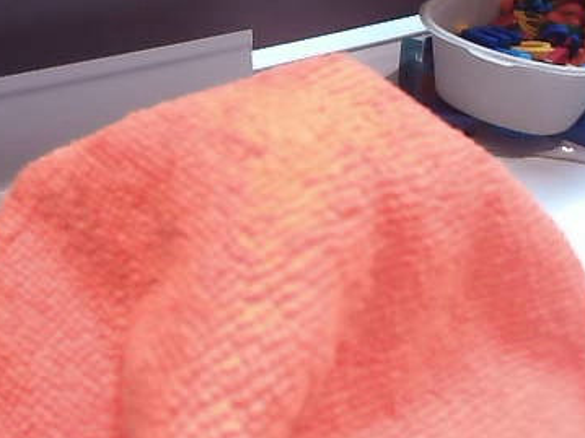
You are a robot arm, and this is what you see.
Which is further into the scene, the surface at column 364, row 189 or the surface at column 567, row 88?
surface at column 567, row 88
Which is further into the scene, the cloth at column 272, row 349 or the surface at column 277, row 35?
surface at column 277, row 35
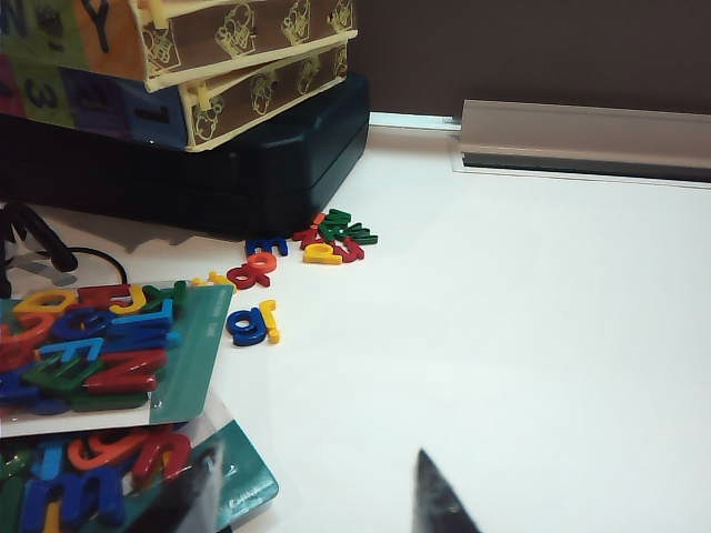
Which is further into the scene, the surface at column 367, row 418 or the loose letter magnets at column 306, row 250?
loose letter magnets at column 306, row 250
Which is further into the scene, the surface at column 673, row 106 or the surface at column 116, row 100?
surface at column 673, row 106
